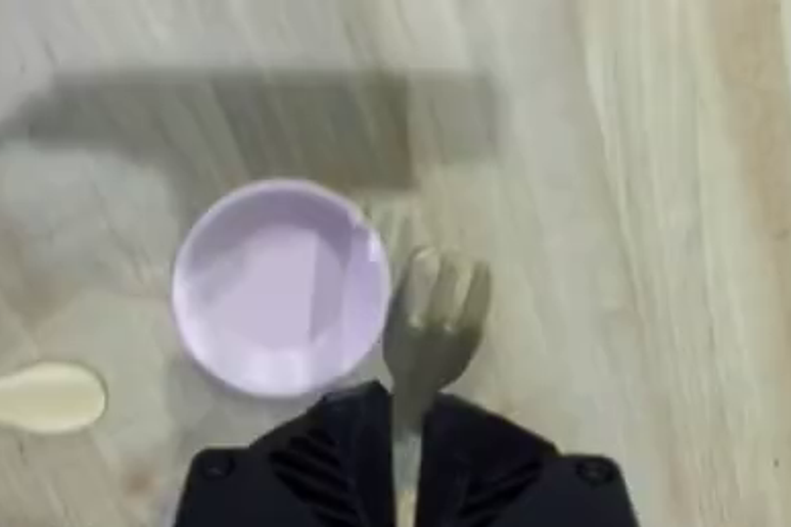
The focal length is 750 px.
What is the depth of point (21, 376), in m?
0.26
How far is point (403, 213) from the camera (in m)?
0.29
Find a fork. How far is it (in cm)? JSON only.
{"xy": [444, 286], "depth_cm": 20.8}
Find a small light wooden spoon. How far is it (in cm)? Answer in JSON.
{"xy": [45, 399], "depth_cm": 26.9}
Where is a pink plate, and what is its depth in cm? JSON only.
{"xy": [281, 282], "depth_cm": 27.7}
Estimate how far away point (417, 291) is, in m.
0.21
